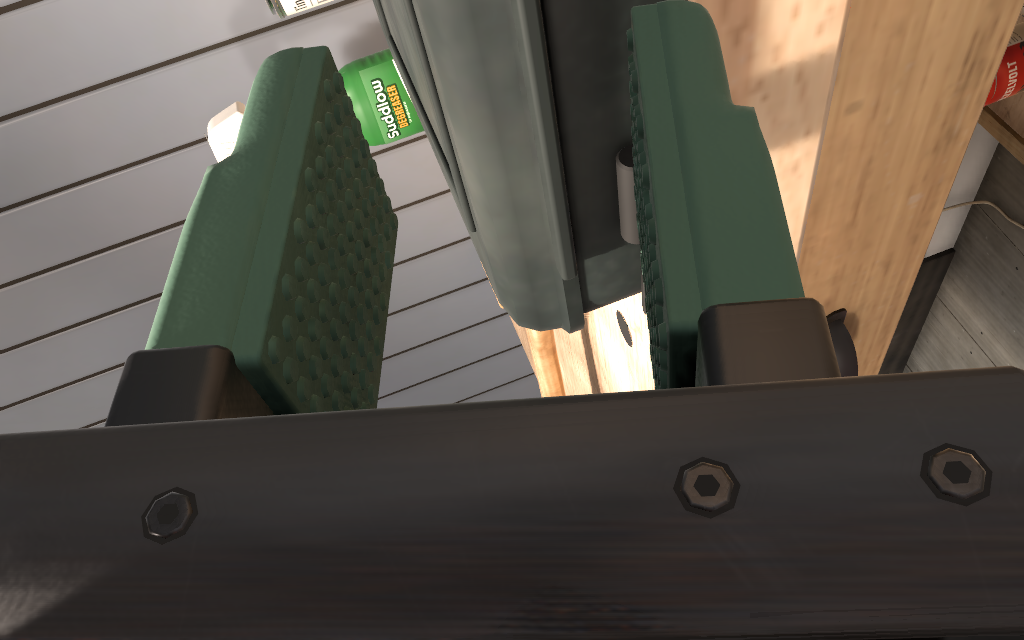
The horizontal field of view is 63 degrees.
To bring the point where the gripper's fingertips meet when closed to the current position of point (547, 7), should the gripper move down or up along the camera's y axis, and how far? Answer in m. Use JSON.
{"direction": "up", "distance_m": 0.037}

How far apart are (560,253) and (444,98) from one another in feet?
0.18

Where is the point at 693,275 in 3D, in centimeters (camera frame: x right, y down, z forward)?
(1.8, -0.4, 8.3)

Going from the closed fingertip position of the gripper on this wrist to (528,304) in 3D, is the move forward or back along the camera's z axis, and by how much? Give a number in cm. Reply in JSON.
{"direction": "forward", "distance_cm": 13.2}

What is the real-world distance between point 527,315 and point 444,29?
0.350 ft

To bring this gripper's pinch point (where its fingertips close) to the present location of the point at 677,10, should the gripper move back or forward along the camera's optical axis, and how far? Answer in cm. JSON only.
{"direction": "back", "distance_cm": 2.1}

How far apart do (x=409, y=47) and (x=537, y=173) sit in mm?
82

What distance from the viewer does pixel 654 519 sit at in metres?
0.06

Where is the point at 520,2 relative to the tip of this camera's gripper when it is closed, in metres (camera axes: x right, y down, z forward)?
(0.004, -0.034, 0.040)

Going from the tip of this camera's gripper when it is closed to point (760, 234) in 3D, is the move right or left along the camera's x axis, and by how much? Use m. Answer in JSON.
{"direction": "right", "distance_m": 0.027}

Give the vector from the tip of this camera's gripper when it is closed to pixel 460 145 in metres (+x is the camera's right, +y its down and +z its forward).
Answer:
(-0.011, -0.015, 0.084)

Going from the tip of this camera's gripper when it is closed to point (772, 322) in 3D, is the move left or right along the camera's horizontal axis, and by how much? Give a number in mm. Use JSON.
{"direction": "right", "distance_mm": 26}

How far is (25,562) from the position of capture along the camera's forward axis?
68 millimetres

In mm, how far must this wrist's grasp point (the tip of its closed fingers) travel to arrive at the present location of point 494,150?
80

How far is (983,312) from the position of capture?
1.59 metres

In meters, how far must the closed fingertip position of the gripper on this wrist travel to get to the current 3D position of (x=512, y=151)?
0.08

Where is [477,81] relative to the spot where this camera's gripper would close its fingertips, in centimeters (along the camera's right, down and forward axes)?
(-0.6, -2.5, 6.2)

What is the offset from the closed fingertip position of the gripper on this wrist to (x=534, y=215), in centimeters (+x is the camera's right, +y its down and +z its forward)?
(0.8, 0.1, 9.9)

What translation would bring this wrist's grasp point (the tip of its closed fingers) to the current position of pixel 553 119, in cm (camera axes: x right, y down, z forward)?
(1.2, -1.7, 6.6)

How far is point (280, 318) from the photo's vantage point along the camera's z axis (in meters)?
0.09
